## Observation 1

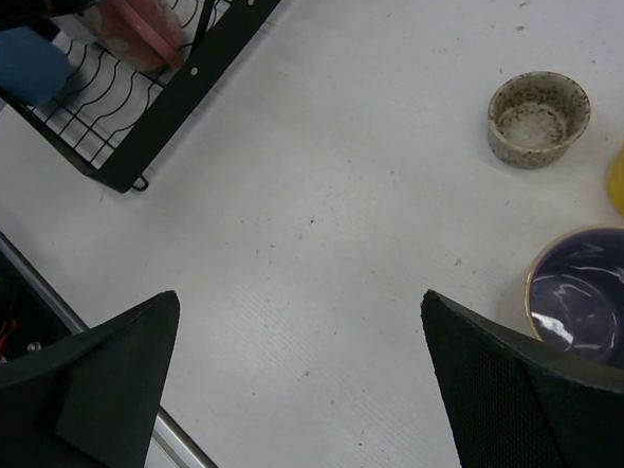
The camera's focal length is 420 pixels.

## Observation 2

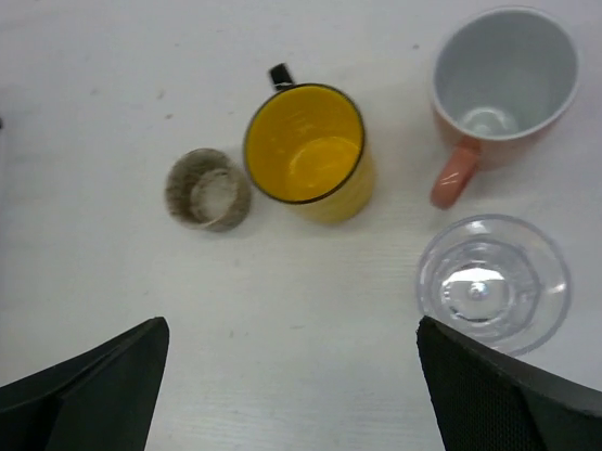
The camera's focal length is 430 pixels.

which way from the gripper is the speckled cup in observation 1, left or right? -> right
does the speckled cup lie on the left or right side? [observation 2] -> left
